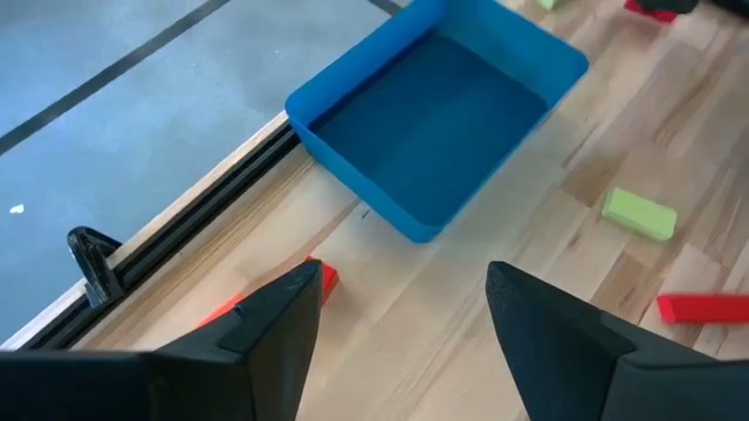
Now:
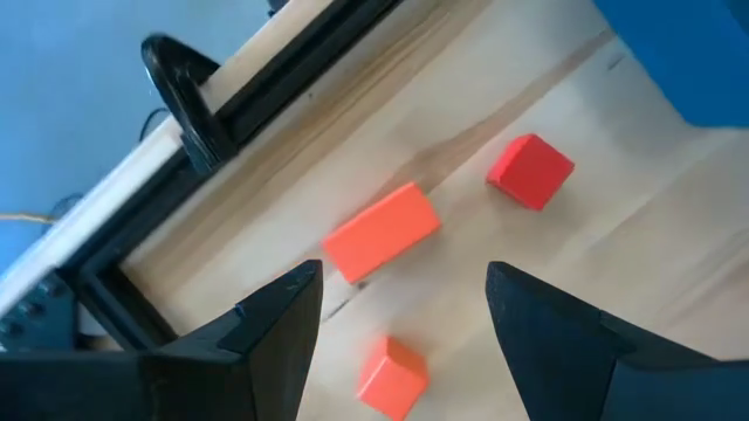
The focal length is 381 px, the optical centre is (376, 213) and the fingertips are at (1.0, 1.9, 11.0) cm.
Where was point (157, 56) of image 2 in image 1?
[78, 238]
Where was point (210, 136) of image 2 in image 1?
[106, 282]
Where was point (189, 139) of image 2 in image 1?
[90, 285]
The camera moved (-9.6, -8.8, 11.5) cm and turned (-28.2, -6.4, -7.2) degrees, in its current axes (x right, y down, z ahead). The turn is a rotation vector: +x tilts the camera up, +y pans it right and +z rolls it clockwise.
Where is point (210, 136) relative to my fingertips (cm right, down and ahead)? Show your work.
Match in image 1: (106, 282)
Lens distortion: small
Without the rotation = (106, 282) rotated by (28.2, 6.4, 7.2) degrees = (159, 60)
Shift in y = 60 - 136 = -76 px
Pixels from centre = 60 - 213 = -153 px
Depth = (focal length * move down - pixels from centre * move ahead) / shift = (381 * (-8.8) - (-153) * 11.5) / (-76) = (-3352.8 - (-1759.5)) / (-76) = -1593.3 / (-76) = 21.0 cm
Right of the camera = (x - centre x) * depth / focal length = (210 - 376) * 21.0 / 381 = -9.1 cm
Down from the camera = (y - centre y) * depth / focal length = (136 - 213) * 21.0 / 381 = -4.2 cm
From the fingertips = (right, down, depth) - fingertips = (-9.1, -4.2, 21.0) - (1.0, 1.9, 11.0) = (-10.1, -6.1, 10.0) cm
Between the fingers? no
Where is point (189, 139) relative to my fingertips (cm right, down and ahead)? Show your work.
Match in image 1: (90, 285)
Lens distortion: small
Without the rotation = (90, 285) rotated by (28.2, 6.4, 7.2) degrees = (145, 61)
Shift in y = 61 - 139 = -78 px
Pixels from centre = 61 - 213 = -152 px
Depth = (focal length * move down - pixels from centre * move ahead) / shift = (381 * (-8.8) - (-152) * 11.5) / (-78) = (-3352.8 - (-1748)) / (-78) = -1604.8 / (-78) = 20.6 cm
Right of the camera = (x - centre x) * depth / focal length = (189 - 376) * 20.6 / 381 = -10.1 cm
Down from the camera = (y - centre y) * depth / focal length = (139 - 213) * 20.6 / 381 = -4.0 cm
From the fingertips = (right, down, depth) - fingertips = (-10.1, -4.0, 20.6) - (1.0, 1.9, 11.0) = (-11.1, -5.9, 9.6) cm
Between the fingers? no
